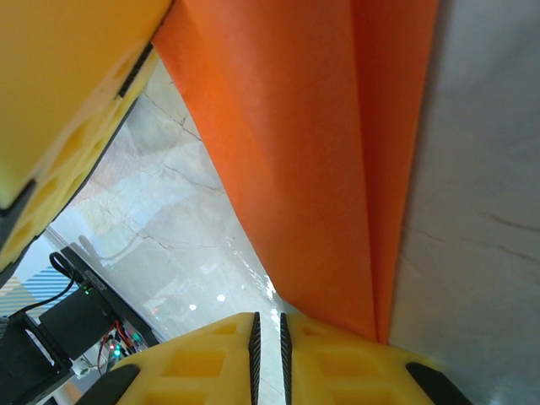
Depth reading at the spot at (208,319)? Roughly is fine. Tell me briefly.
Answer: Depth: 6 inches.
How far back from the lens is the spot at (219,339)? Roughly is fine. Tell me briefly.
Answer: About 3 inches.
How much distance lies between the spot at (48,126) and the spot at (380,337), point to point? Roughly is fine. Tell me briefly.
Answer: roughly 3 inches
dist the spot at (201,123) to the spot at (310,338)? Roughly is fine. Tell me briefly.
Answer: Estimated: 2 inches.
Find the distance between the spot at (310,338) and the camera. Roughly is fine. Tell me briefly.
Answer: The spot at (310,338) sits about 3 inches away.
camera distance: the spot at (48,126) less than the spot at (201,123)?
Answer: Yep
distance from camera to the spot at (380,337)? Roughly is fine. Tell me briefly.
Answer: It's about 3 inches away.
